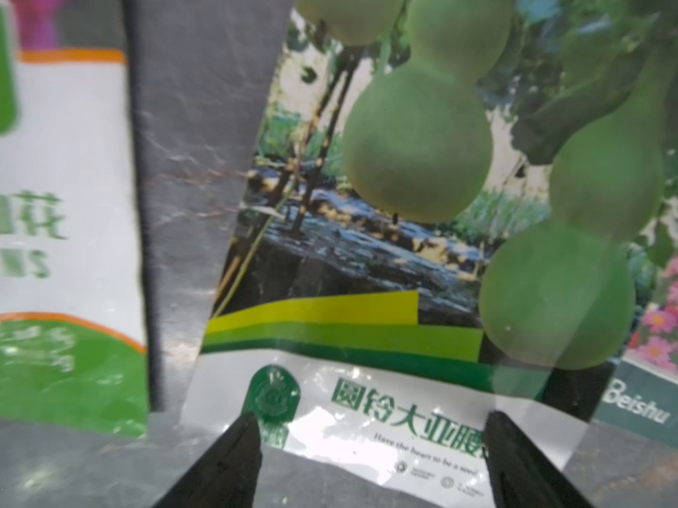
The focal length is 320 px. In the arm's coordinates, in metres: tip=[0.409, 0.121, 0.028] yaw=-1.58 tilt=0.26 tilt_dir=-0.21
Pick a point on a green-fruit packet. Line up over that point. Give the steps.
Green-fruit packet: pixel (420, 160)
Where the gripper would land: (375, 412)
Gap right in the picture ≈ 0.011 m
Gap up in the picture ≈ 0.072 m
Picture right, in the arm's axes = (cos(yaw), sin(yaw)) = (cos(-1.58), sin(-1.58)) = (-0.009, -1.000)
Picture up, in the arm's axes = (-sin(yaw), cos(yaw)) = (1.000, -0.009)
Move = gap right · picture right + gap up · picture up = 0.011 · (-0.009, -1.000) + 0.072 · (1.000, -0.009) = (0.072, -0.012) m
Target = tip + move = (0.409, 0.121) + (0.072, -0.012) = (0.481, 0.109) m
Length of the move = √(0.072² + (-0.012)²) = 0.073 m
Lined up before moving (within 0.02 m)? 0.073 ≥ 0.02, so no
